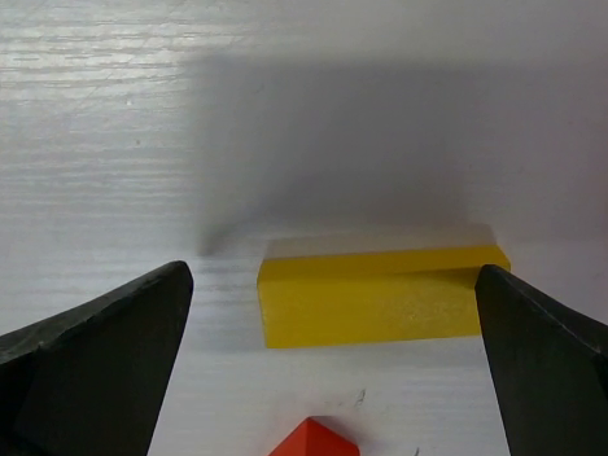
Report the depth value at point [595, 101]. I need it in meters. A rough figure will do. 0.14 m
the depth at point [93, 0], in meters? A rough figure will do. 0.13 m
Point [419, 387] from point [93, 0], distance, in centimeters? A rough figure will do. 16 cm
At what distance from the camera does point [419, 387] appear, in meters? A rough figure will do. 0.18 m
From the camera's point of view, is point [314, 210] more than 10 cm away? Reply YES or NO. YES
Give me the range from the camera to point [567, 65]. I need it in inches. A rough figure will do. 5 in
